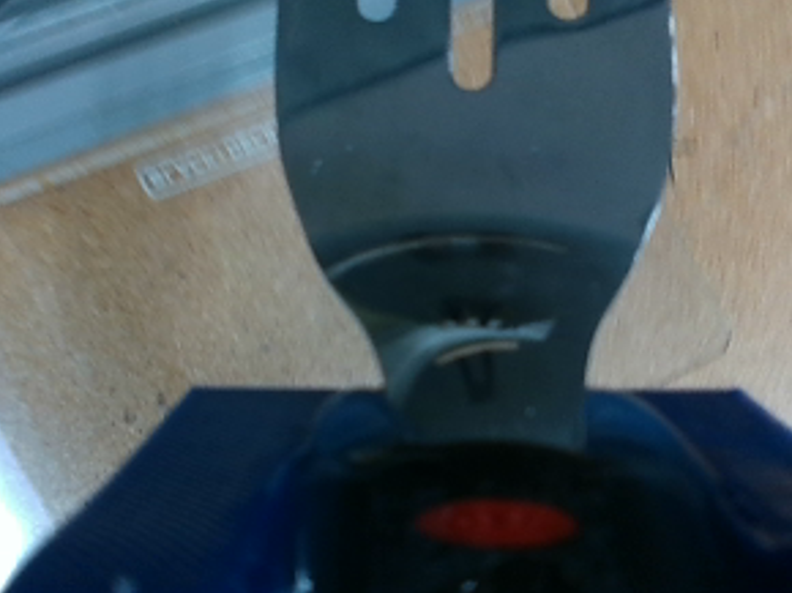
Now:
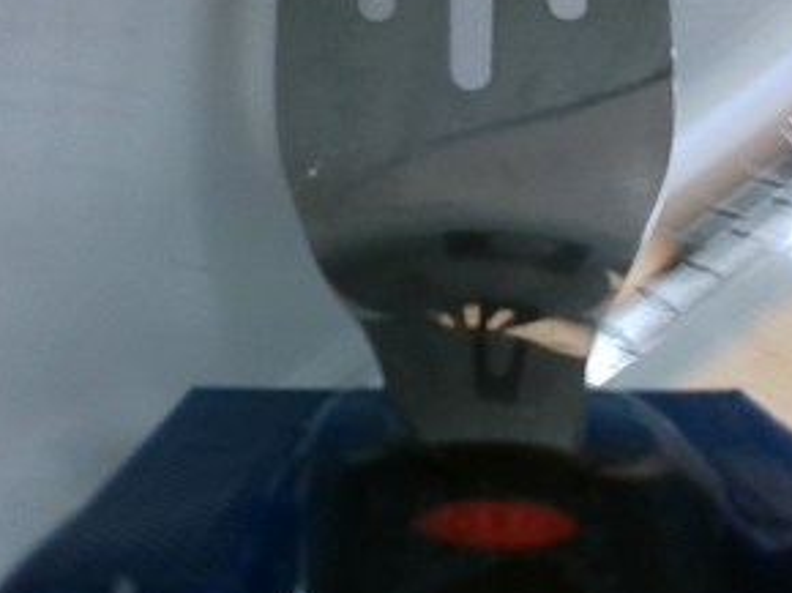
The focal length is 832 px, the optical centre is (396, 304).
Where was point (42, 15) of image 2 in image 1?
out of view
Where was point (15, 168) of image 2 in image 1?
out of view
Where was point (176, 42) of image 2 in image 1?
out of view
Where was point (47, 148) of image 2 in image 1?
out of view
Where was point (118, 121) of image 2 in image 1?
out of view
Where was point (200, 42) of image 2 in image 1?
out of view
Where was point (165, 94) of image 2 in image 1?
out of view
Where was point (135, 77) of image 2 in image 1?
out of view
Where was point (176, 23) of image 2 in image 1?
out of view
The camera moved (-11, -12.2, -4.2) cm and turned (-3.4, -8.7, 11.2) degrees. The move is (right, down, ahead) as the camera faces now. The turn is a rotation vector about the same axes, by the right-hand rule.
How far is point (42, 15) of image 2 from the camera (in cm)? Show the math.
Match in image 1: out of view, so can't triangulate
Estimated depth ≈ 14.7 cm
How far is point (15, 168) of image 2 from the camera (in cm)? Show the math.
Match in image 1: out of view, so can't triangulate
Estimated depth ≈ 15.1 cm
